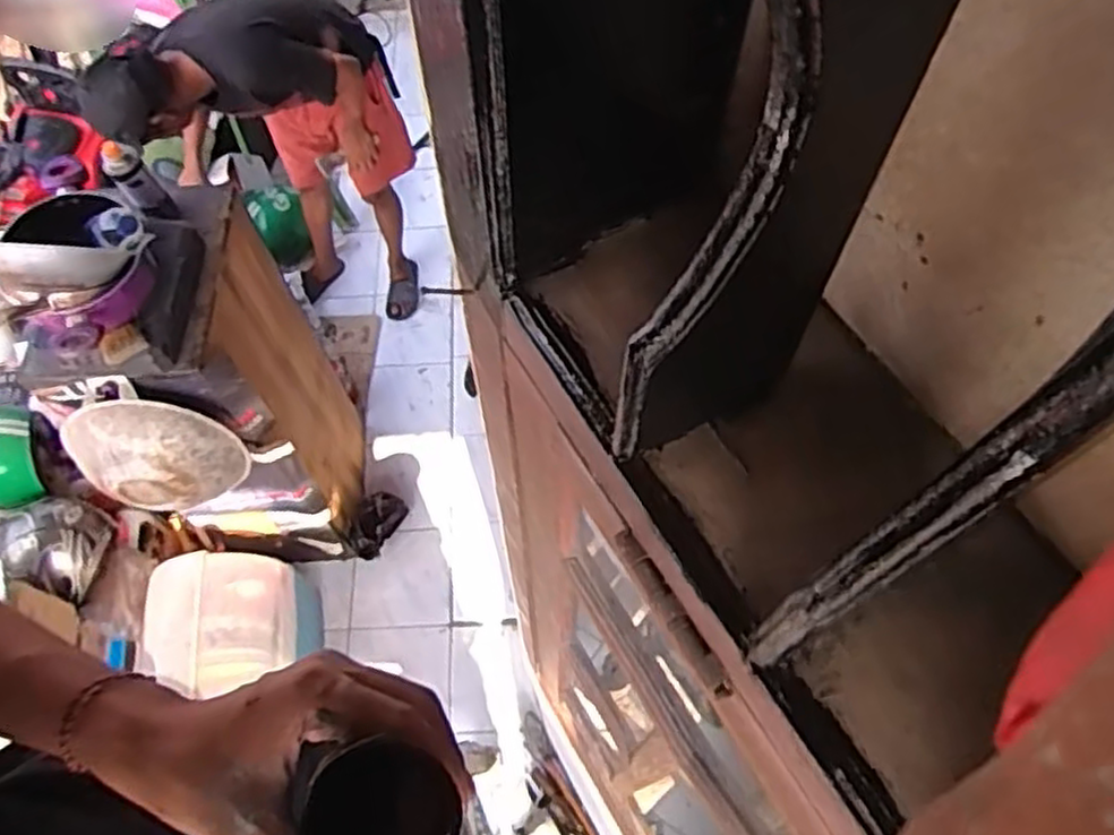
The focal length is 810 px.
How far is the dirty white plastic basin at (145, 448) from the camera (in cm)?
154.4
